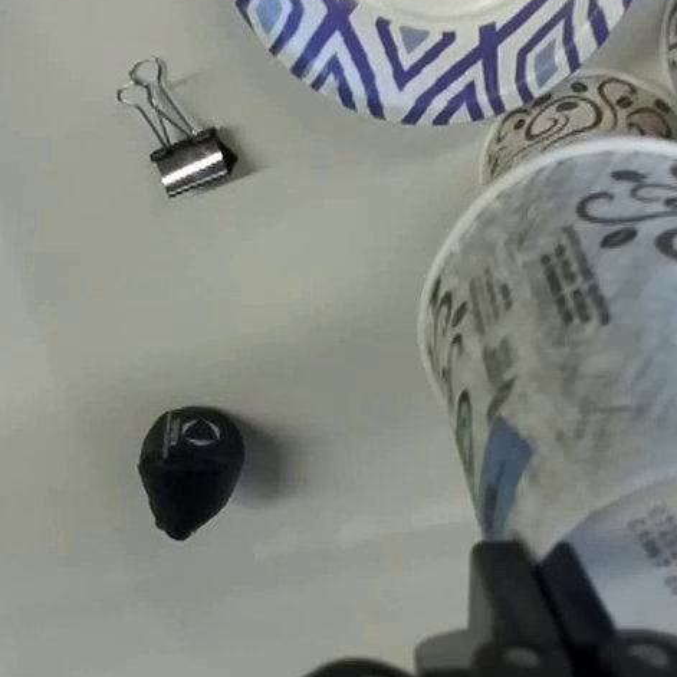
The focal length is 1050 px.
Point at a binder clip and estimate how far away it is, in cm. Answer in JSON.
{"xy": [196, 161], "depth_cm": 45.4}
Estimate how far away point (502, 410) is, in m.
0.188
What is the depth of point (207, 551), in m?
0.668
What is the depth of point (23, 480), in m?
0.655
